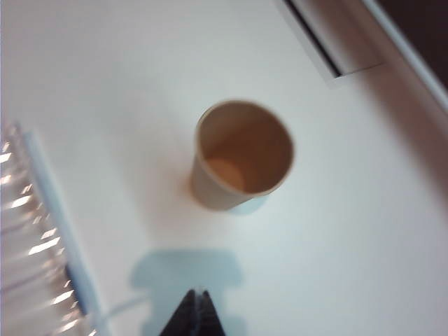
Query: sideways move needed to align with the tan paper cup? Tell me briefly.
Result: Roughly 1.8 cm right for the tan paper cup.
